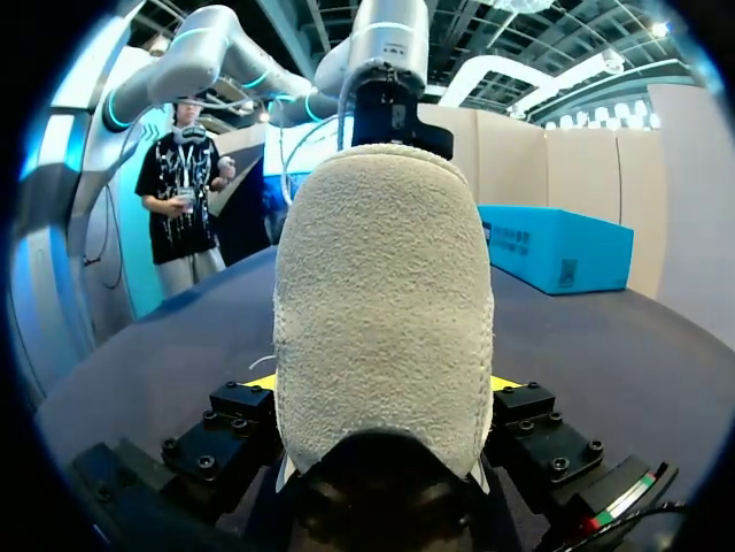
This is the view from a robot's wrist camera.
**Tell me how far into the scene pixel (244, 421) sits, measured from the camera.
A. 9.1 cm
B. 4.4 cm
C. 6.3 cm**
C

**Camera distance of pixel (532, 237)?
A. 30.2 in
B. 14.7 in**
B

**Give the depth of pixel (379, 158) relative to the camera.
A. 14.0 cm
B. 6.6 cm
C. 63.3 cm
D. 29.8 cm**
B

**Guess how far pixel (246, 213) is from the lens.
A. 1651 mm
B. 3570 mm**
A

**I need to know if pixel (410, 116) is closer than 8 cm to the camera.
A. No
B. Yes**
A

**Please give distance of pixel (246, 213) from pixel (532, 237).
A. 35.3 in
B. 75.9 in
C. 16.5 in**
B

